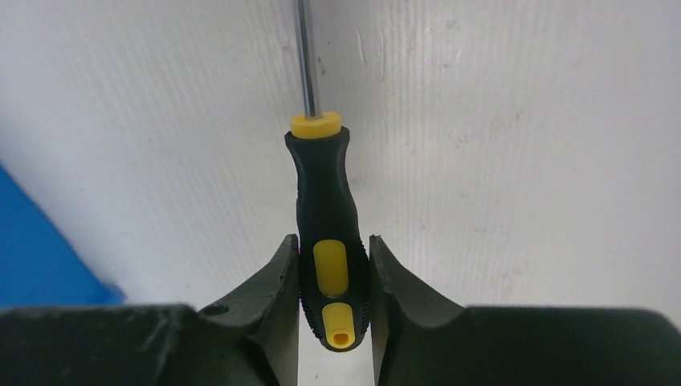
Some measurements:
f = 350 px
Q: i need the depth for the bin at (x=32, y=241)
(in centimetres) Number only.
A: 20.1
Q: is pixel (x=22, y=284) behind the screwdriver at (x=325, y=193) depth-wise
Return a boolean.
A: true
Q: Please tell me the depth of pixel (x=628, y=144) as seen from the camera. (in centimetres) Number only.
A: 18.0
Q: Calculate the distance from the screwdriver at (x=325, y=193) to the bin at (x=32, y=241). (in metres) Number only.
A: 0.195
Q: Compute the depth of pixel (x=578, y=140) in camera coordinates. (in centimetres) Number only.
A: 17.9
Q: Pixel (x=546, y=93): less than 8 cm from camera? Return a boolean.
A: false
